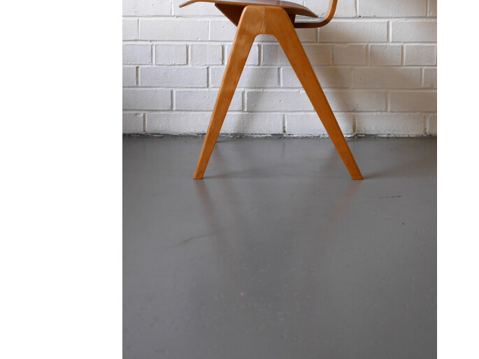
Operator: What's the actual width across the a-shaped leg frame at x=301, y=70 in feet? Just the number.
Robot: 1.2
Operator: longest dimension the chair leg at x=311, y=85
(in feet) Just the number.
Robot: 1.6
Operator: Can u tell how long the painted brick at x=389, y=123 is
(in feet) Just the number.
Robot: 0.7
